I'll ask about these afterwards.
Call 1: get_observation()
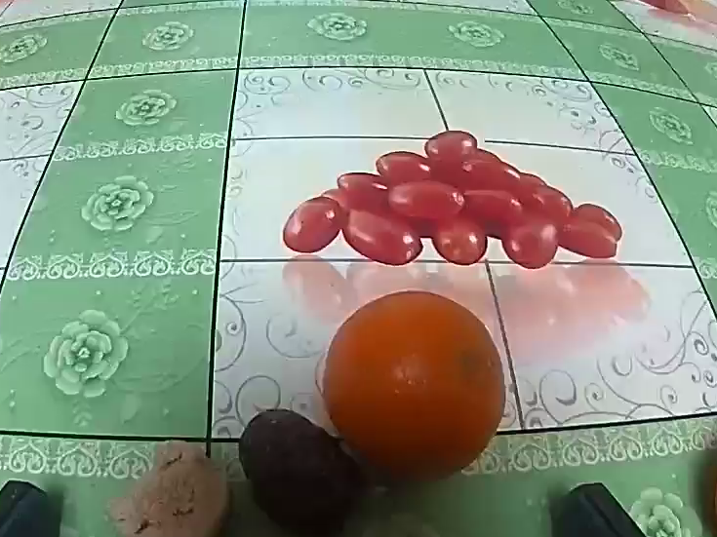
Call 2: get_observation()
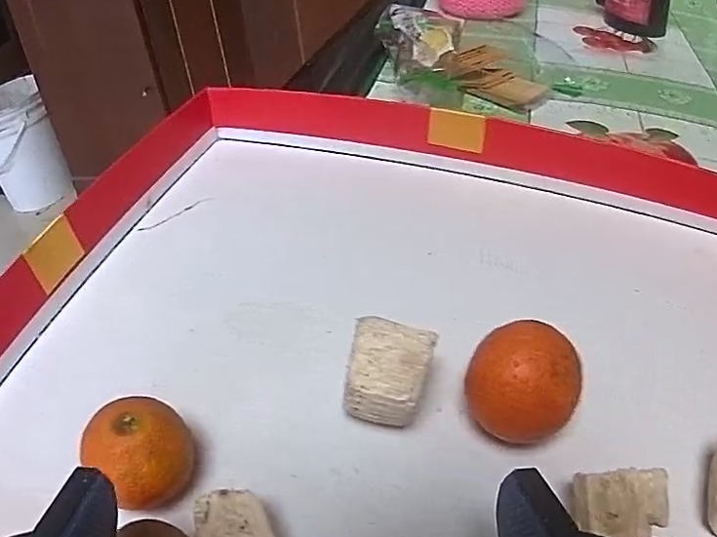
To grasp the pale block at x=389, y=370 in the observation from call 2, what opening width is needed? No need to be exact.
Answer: 2cm.
